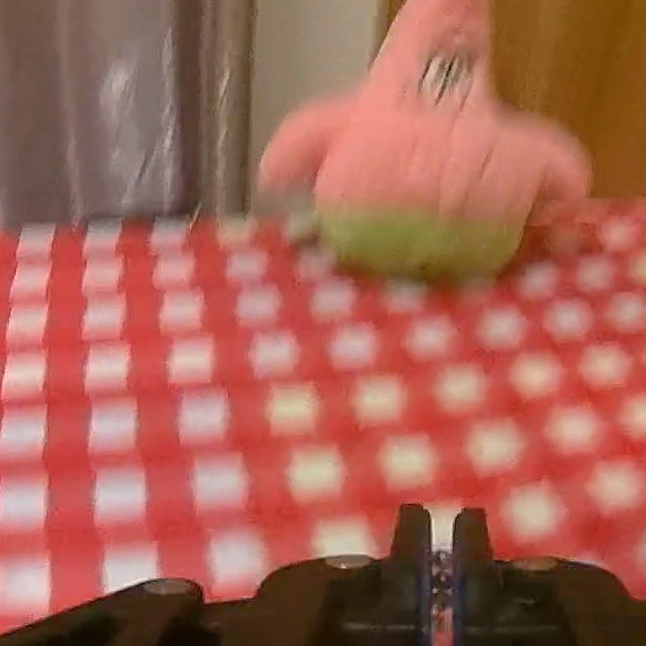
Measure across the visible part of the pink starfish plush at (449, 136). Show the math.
Actual size ~ 16.0 cm
Edge pixels: (372, 64), (534, 215)
Size in the image = sqrt((534 - 372)**2 + (215 - 64)**2) = 221 px
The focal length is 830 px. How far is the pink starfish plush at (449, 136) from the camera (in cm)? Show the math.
Distance from the camera = focal length * actual size / size in the image = 830 * 16.0 / 221 = 60.1 cm
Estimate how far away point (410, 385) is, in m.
0.522
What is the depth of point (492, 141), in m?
0.569
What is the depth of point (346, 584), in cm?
9.9
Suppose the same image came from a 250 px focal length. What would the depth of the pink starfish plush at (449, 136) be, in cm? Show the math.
Distance from the camera = focal length * actual size / size in the image = 250 * 16.0 / 221 = 18.1 cm
